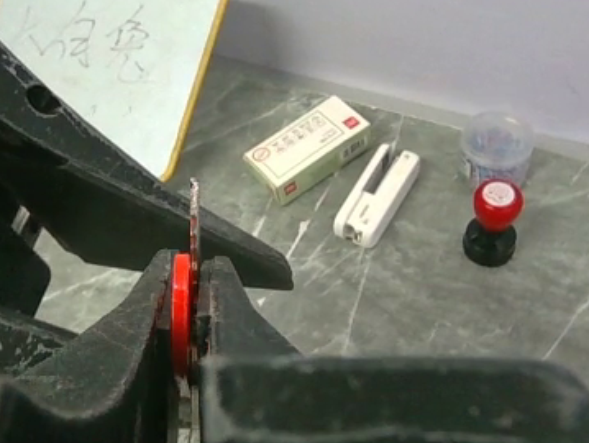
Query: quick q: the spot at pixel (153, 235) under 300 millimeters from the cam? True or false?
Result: True.
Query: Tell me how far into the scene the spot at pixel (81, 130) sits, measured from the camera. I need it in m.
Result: 0.161 meters.
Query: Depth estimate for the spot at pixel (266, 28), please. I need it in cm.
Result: 71.0 centimeters.
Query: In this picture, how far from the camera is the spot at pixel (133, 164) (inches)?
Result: 6.6 inches.
